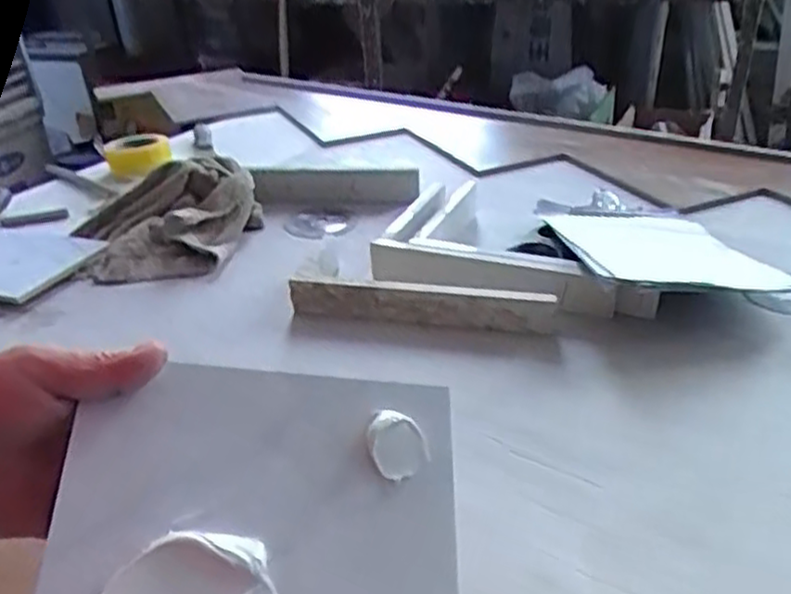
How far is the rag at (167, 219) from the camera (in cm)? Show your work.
Endpoints: (73, 234), (254, 182)
Physical size ≈ 26.5 cm
Apparent size = sqrt((254 - 73)^2 + (234 - 182)^2) = 188 px
Focal length ≈ 740 px
Depth = focal length * physical size / apparent size = 740 * 26.5 / 188 = 104.3 cm
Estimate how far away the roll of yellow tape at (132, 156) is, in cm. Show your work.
Endpoints: (106, 162), (170, 146)
Physical size ≈ 11.5 cm
Apparent size = sqrt((170 - 106)^2 + (162 - 146)^2) = 66 px
Depth = focal length * physical size / apparent size = 740 * 11.5 / 66 = 128.9 cm
